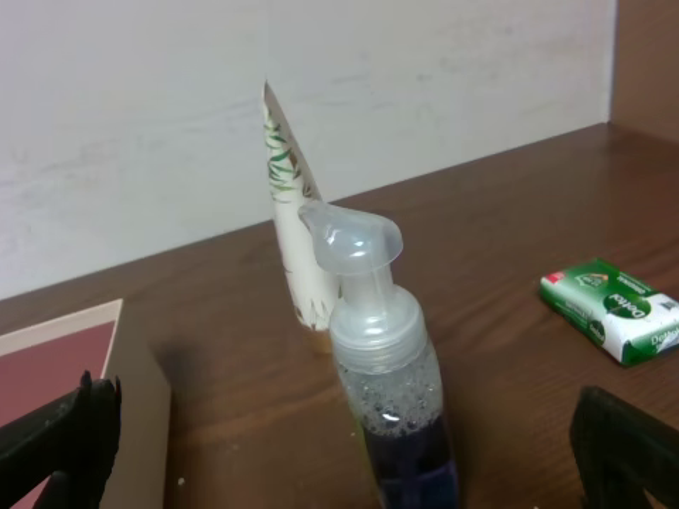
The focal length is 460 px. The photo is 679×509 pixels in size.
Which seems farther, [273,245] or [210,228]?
[210,228]

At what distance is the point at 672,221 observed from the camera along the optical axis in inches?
16.88

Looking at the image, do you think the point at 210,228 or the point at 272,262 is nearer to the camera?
the point at 272,262

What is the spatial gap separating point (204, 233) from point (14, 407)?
1.060ft

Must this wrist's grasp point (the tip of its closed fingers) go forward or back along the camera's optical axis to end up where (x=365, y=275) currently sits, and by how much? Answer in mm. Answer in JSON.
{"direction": "forward", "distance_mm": 84}

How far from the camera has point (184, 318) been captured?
1.517 ft

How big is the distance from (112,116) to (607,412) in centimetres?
57.4

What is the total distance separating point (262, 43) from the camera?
0.531 meters

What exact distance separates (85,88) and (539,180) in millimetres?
541

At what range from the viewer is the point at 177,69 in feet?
1.716

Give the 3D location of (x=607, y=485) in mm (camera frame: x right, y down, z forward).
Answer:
(49, 42, 83)

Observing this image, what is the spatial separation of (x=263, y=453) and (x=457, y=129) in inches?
19.86

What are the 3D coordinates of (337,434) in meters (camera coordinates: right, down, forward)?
(-0.001, 0.118, 0.301)

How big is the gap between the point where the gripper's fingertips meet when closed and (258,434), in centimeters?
24.5

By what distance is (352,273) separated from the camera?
17.8 centimetres

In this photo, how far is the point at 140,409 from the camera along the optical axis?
0.975ft

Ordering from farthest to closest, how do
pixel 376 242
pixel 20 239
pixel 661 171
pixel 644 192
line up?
pixel 20 239
pixel 661 171
pixel 644 192
pixel 376 242

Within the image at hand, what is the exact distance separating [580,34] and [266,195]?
1.589 ft

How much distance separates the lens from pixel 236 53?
1.737 ft

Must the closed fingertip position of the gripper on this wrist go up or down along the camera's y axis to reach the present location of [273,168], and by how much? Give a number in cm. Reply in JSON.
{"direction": "up", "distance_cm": 9.0}

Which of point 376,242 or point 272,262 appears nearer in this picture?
point 376,242

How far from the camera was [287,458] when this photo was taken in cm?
29.3

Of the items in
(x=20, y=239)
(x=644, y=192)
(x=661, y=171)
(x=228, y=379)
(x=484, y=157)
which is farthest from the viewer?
(x=484, y=157)

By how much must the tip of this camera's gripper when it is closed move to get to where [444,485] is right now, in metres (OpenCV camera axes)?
(0.050, 0.077, 0.124)

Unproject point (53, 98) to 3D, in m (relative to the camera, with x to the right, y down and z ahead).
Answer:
(-0.317, -0.173, 0.505)

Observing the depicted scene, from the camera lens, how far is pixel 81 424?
8.3cm

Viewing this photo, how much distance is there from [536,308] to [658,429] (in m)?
0.310
